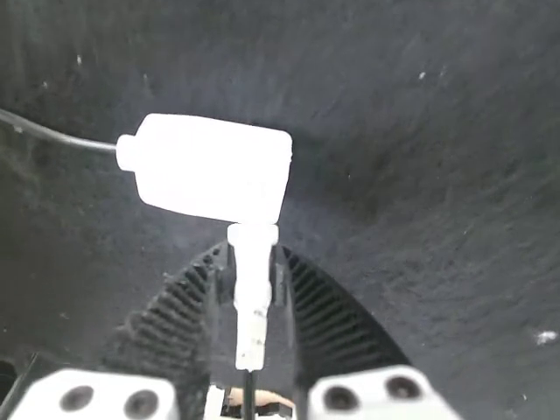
[request] Measure the surface at 158,241 to the surface at 553,36, straight line. Report lengths in inches.
[reply] 6.1 inches
[request] Does the surface at 498,293 appear deeper in the image than the surface at 438,48?
[reply] yes
[request] Assess if the surface at 158,241 is at a larger distance from the camera than the surface at 269,287.
[reply] yes
